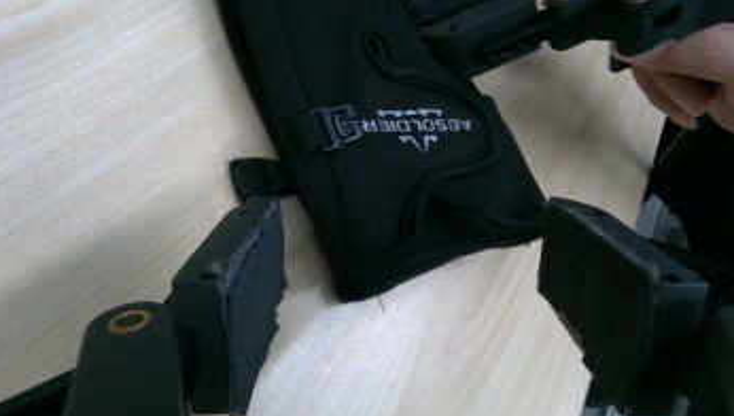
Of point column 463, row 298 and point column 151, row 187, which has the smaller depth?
point column 151, row 187
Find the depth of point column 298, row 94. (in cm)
around 14.0 cm
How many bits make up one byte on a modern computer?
Eight bits
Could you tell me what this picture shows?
A black fabric item with a buckle, a cord and white lettering, probably a glove, lies on a pale surface in front of an open black gripper, with a person's hand near some black equipment at the upper right.
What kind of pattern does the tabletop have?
It has a pale, streaky wood-grain pattern.
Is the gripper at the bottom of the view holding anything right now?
No, its two jaws are open with nothing held between them.
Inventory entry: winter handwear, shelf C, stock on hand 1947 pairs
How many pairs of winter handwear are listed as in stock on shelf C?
The entry lists 1947 pairs in stock.
